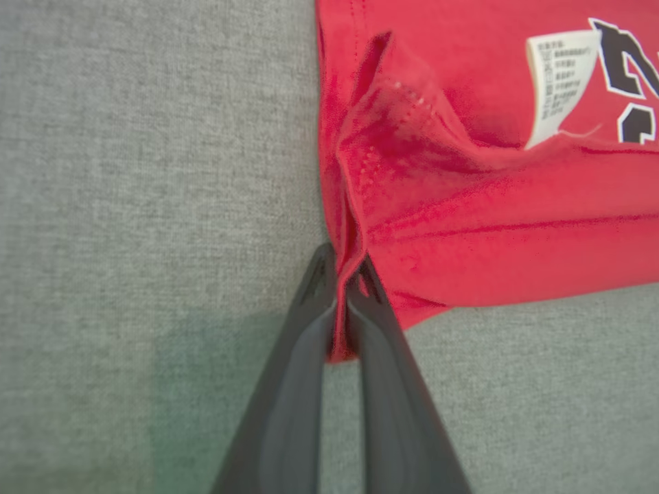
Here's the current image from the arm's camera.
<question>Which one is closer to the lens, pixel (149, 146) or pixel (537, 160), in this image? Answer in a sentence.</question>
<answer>Comparing pixel (149, 146) with pixel (537, 160), the nearer to the camera is pixel (149, 146).</answer>
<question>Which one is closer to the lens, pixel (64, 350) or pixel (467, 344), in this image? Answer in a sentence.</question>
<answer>Comparing pixel (64, 350) with pixel (467, 344), the nearer to the camera is pixel (64, 350).</answer>
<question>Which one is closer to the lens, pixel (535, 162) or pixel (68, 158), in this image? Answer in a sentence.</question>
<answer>Comparing pixel (535, 162) with pixel (68, 158), the nearer to the camera is pixel (68, 158).</answer>
